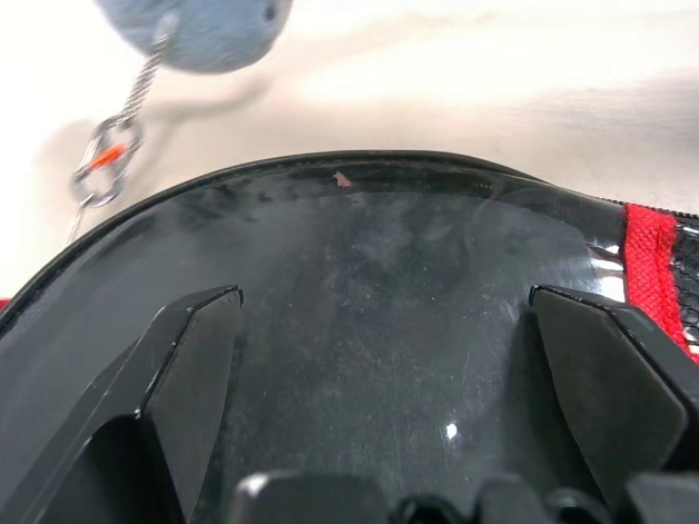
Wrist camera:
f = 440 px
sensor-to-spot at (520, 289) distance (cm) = 10.9
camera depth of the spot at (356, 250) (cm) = 12.1
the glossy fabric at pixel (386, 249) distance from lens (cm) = 12.0
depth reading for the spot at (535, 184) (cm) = 12.3
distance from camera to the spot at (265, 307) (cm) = 11.3
